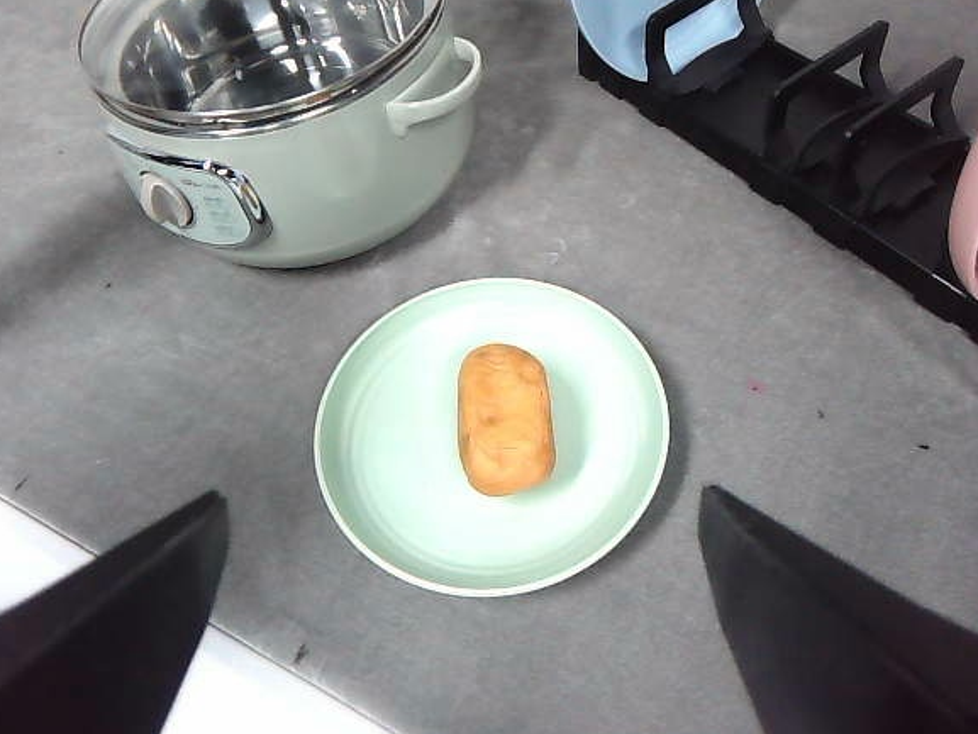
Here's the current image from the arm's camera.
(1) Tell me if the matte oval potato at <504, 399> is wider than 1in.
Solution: Yes.
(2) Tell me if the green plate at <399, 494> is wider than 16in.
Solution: No.
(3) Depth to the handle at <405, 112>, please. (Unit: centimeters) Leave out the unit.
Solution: 45.4
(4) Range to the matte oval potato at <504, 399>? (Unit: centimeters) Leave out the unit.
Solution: 40.3
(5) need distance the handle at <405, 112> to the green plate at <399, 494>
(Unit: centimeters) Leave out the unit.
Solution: 22.2
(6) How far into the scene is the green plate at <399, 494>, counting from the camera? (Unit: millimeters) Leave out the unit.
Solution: 431
